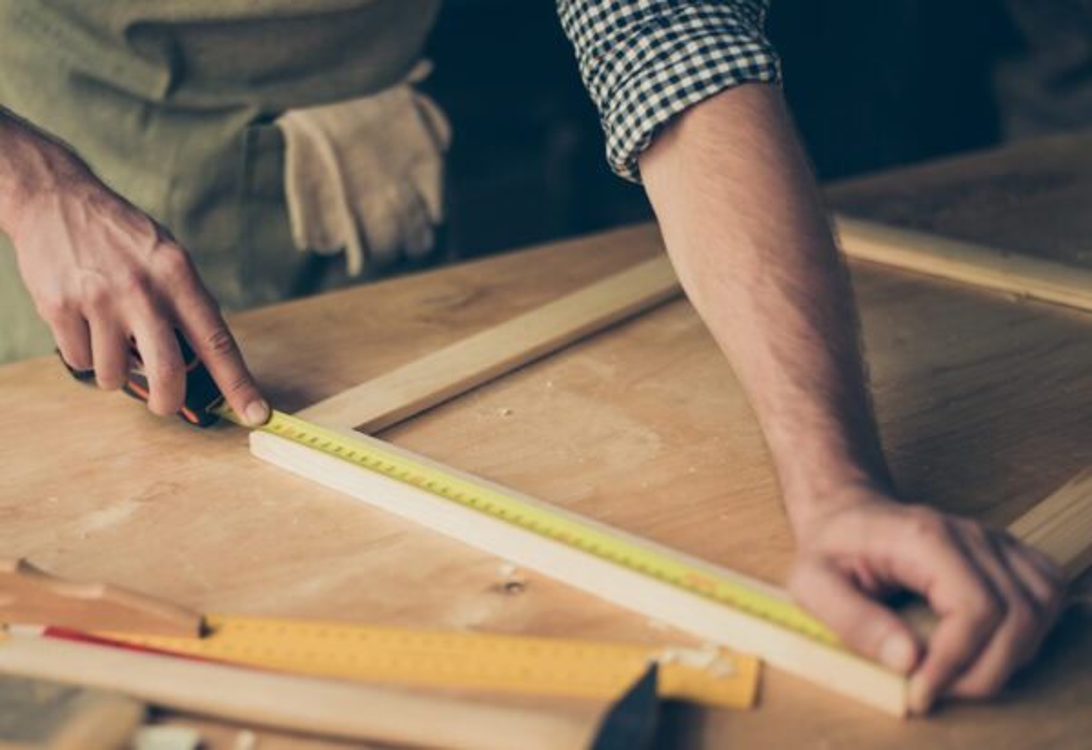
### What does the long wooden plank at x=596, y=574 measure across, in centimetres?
around 3.4 centimetres

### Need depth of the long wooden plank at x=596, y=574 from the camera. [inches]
around 45.3 inches

